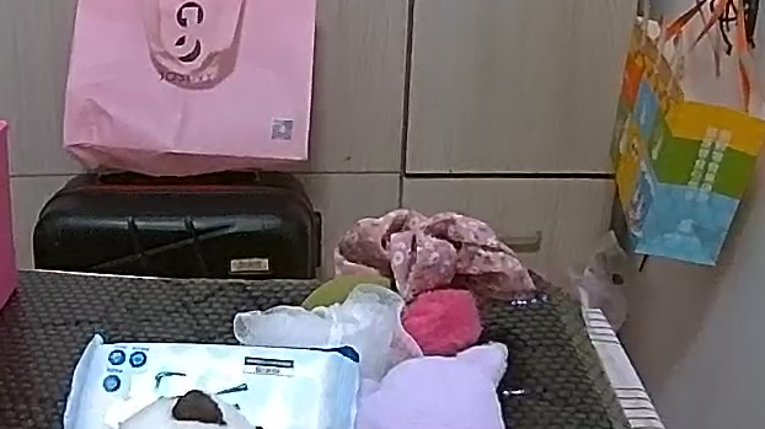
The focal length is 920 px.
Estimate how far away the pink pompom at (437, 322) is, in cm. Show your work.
Actual size: about 4.3 cm
Edges: (402, 322), (480, 322)
Apparent size = 480 - 402 = 78 px
Depth = focal length * actual size / apparent size = 920 * 4.3 / 78 = 50.7 cm
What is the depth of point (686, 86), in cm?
95.6
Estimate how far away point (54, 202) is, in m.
1.143
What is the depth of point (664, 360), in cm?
124.2
